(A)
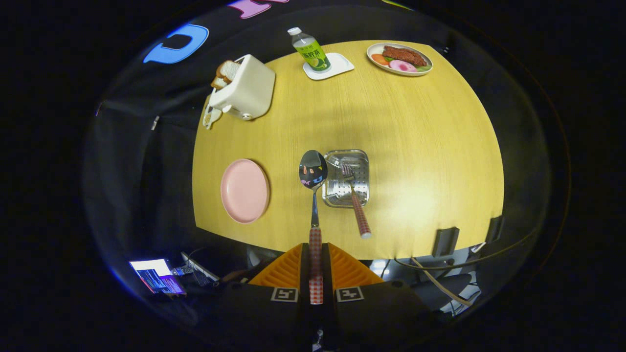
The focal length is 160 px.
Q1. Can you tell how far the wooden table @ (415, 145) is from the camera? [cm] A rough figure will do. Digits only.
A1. 29

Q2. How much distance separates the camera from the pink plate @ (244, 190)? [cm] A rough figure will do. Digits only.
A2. 46

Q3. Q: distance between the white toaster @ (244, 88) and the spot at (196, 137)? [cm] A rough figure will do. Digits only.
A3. 54

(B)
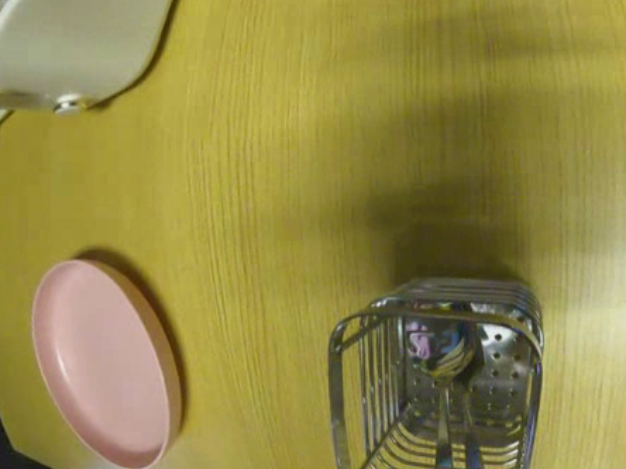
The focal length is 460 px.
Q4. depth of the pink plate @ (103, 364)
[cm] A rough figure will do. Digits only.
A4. 40

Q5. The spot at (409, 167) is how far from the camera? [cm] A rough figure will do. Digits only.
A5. 25

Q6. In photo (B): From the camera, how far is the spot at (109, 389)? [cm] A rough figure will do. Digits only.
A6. 40

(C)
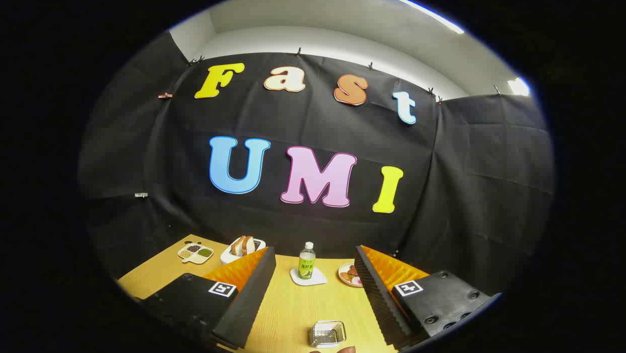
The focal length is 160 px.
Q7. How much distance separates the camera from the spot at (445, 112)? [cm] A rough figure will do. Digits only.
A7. 90

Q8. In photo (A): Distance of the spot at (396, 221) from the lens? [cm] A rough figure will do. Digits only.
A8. 30

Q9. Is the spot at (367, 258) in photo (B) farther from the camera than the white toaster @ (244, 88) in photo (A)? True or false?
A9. false

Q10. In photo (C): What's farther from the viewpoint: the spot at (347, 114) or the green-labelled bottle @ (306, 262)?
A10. spot at (347, 114)

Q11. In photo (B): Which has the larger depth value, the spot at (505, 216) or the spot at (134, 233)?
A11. spot at (134, 233)

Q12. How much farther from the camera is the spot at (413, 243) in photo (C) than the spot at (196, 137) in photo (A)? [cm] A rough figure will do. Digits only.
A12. 29

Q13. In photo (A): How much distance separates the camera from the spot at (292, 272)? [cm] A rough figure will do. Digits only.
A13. 9

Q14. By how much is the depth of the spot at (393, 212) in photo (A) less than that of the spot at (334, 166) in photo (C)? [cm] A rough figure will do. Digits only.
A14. 54

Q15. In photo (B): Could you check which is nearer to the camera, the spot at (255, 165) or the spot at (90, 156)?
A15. spot at (255, 165)

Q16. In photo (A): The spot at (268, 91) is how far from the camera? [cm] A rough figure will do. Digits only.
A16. 41

